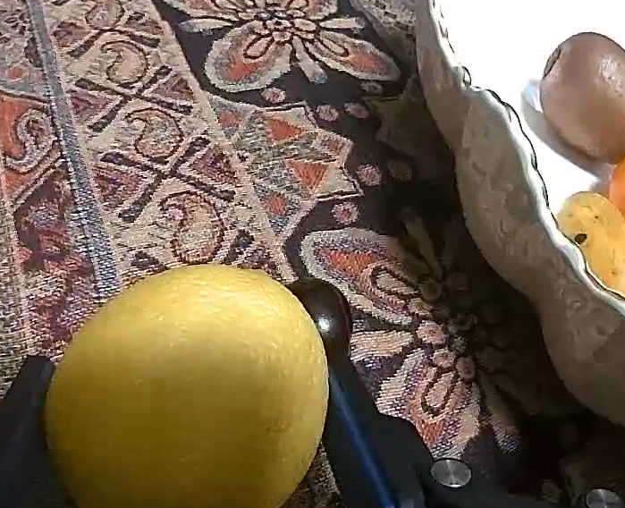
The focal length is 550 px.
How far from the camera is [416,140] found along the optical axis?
0.22 metres

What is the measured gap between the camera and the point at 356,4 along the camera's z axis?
0.866ft

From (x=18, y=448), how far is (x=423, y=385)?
4.48 inches

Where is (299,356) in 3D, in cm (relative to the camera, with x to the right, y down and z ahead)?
(-0.2, 1.9, 10.0)

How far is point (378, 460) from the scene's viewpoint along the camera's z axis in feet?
0.28

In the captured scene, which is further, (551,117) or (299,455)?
(551,117)

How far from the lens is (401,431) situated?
3.75 inches

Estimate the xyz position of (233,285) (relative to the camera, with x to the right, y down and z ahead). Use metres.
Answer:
(-0.015, 0.006, 0.102)

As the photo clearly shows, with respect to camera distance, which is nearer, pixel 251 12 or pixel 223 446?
pixel 223 446

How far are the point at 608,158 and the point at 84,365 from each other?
224 millimetres

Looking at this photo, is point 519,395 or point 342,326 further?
point 519,395

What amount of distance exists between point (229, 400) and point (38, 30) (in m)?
0.19

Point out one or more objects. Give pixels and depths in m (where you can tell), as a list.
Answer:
- small dark round fruit (325,312)
- white scalloped bowl (505,191): 0.128 m
- yellow lemon (185,407): 0.087 m

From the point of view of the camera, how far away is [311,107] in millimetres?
209

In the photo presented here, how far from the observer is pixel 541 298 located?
0.451 feet

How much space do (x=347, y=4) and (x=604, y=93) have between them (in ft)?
0.45

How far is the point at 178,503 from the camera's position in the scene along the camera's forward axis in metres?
0.09

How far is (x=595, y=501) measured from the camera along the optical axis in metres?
0.07
